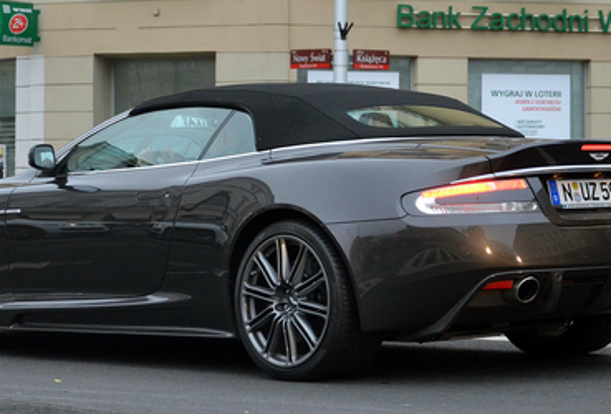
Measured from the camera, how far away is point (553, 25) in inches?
964

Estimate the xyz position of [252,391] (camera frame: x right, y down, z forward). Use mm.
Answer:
(-232, 810, 6438)

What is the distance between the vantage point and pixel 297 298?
6.66m

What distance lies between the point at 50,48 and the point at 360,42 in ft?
16.9

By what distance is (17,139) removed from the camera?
978 inches

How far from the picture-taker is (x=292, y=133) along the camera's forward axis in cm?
708

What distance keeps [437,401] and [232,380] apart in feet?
3.86

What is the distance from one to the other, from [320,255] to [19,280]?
7.08ft

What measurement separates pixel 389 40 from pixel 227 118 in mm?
16845

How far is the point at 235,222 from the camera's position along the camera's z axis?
6.90 meters

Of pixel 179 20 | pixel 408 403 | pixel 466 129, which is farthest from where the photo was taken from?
pixel 179 20

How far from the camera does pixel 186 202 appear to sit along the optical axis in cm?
716

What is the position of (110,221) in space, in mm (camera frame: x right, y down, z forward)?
(-995, 72, 7466)

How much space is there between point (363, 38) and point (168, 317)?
17088 mm

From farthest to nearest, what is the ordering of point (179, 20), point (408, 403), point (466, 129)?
point (179, 20) → point (466, 129) → point (408, 403)

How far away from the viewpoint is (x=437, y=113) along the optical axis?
7.38 meters

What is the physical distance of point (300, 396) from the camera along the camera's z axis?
6243mm

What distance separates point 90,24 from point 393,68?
16.6 feet

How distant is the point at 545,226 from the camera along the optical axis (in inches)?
252

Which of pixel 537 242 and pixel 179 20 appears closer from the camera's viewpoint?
pixel 537 242

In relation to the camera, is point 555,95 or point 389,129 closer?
point 389,129

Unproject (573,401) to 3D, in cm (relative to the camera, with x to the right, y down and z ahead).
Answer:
(110, 80, 606)

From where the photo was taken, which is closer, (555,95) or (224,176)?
(224,176)
